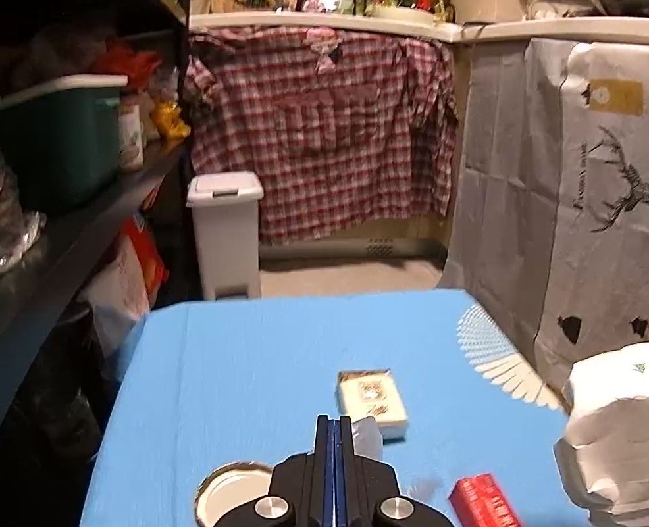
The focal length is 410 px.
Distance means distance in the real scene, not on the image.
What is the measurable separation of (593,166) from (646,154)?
4.43 inches

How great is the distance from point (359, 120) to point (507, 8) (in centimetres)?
72.9

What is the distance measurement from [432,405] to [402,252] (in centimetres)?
112.4

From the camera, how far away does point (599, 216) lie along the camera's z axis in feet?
1.936

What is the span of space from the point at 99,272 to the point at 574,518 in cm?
67.5

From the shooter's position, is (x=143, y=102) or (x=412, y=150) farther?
(x=412, y=150)

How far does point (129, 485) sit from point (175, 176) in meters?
0.996

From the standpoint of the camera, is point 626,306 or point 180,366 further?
point 626,306

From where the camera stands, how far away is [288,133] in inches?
45.70

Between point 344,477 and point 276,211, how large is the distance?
1.182m

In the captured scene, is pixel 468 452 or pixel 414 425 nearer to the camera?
pixel 468 452

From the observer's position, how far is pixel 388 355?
17.81 inches

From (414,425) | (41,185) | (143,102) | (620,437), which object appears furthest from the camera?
(143,102)

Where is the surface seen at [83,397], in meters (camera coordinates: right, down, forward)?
(-0.306, 0.156, 0.424)

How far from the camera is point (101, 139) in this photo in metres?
0.482

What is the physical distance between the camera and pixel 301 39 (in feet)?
3.454

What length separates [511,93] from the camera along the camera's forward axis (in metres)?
0.877

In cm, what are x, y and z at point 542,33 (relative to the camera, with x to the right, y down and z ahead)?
(47.2, -53.9, 70.9)

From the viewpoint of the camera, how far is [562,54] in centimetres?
63.3

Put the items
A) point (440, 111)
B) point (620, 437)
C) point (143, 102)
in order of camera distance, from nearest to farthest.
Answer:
point (620, 437) < point (143, 102) < point (440, 111)

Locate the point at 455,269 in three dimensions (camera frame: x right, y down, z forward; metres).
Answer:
(0.403, 0.011, 1.205)

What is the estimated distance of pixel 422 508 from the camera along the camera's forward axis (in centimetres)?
7.0

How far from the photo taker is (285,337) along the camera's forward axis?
47.6cm
